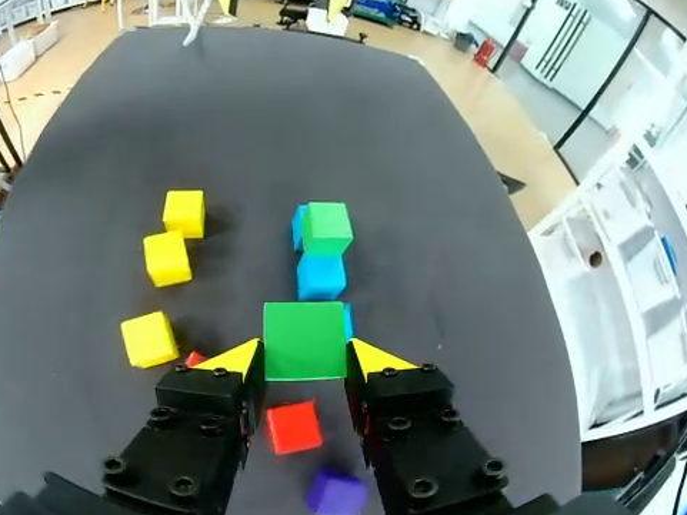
[request] how wide is the green cube, more than 20 millimeters? True or false?
[reply] true
[request] Quick one: depth of the green cube?
[reply] 109 millimeters
